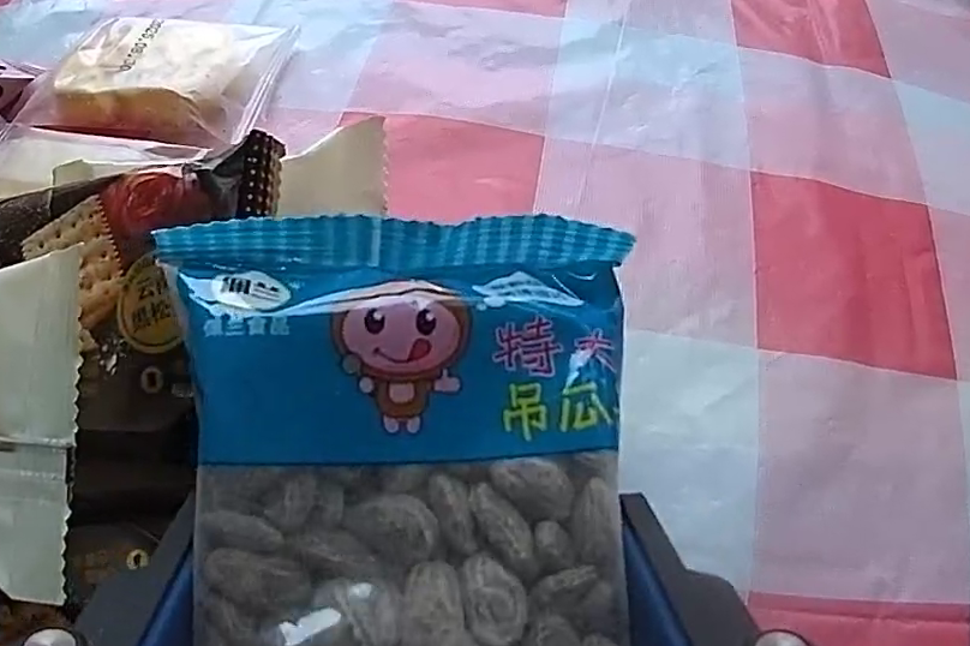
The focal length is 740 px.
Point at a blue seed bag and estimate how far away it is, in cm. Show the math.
Location: (409, 588)
Edge pixels: (195, 528), (618, 510)
Size in pixels = √((618 - 195)² + (528 - 510)²) = 423 px
Physical size ≈ 6.2 cm
Depth = focal length · physical size / size in pixels = 740 · 6.2 / 423 = 10.8 cm
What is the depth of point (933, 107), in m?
0.19
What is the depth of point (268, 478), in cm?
10.2
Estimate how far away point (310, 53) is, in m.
0.22
